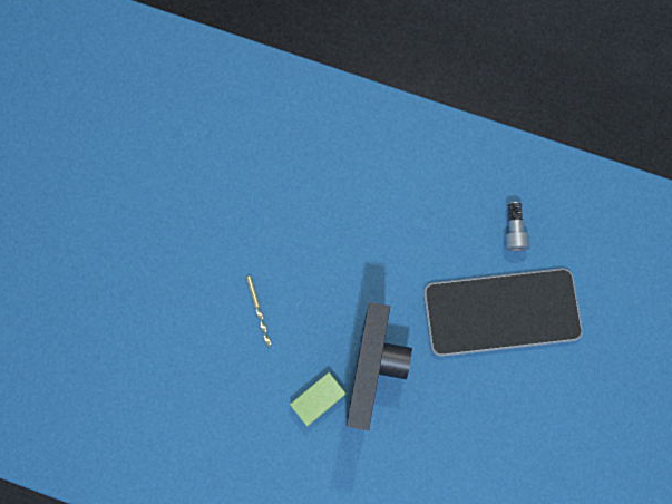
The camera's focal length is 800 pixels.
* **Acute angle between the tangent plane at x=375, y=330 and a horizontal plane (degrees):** 0
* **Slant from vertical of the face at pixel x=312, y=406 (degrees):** 90
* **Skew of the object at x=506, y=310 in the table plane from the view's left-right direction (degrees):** 6
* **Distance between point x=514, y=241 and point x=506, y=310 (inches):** 2.8
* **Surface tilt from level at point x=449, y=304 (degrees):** 0
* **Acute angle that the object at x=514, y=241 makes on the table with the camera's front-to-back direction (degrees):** 1
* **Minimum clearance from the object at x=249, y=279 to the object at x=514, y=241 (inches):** 10.2
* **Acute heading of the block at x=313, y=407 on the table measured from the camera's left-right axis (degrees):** 39
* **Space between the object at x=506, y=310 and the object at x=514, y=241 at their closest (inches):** 0.9
